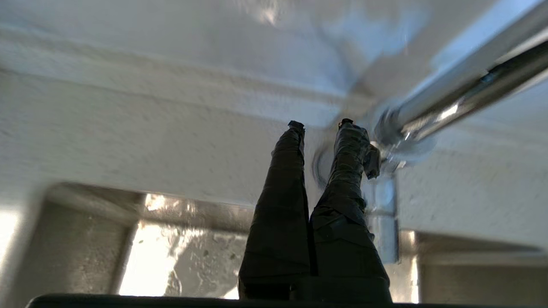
What is the depth value of the surface at column 190, row 132 in cm?
25.9 cm.

What's the camera-distance offset of the surface at column 534, row 197 beyond the surface at column 75, row 156 in cm?
6.7 cm.

Range to the surface at column 467, row 150 in cm?
30.0 cm.

What's the range from the camera to the surface at column 264, row 240 in cm?
8.3 cm.

How far would I have to move to get from the surface at column 116, row 249 to the surface at column 534, row 197 in a straight line in cm?
52.5 cm.

